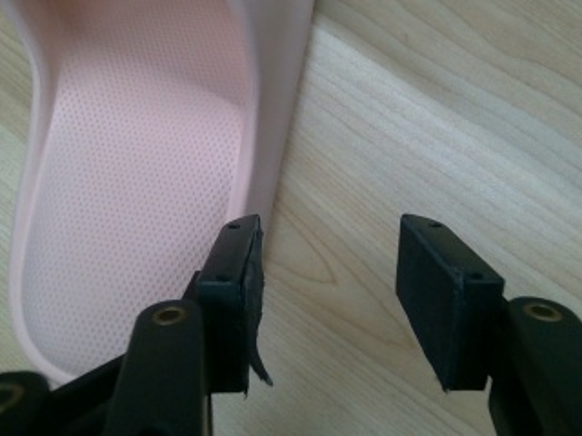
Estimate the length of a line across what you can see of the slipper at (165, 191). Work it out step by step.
Real span: about 9.0 cm
Edge pixels: (20, 191), (273, 191)
Apparent span = 273 - 20 = 253 px
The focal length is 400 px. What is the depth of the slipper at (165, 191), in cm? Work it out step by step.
Depth = focal length * real span / apparent span = 400 * 9.0 / 253 = 14.2 cm
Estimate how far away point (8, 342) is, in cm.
15.9
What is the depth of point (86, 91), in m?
0.141
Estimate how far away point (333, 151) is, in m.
0.165
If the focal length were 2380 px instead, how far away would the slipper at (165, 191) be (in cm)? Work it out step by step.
Depth = focal length * real span / apparent span = 2380 * 9.0 / 253 = 84.7 cm
